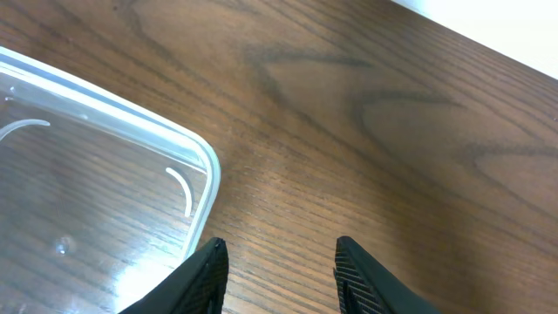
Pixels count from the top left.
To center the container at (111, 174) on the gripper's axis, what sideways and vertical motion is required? left 12.2 centimetres, then down 2.7 centimetres
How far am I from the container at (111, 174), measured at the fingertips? about 16.6 centimetres
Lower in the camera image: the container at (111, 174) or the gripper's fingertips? the gripper's fingertips
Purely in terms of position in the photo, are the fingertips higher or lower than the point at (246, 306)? higher
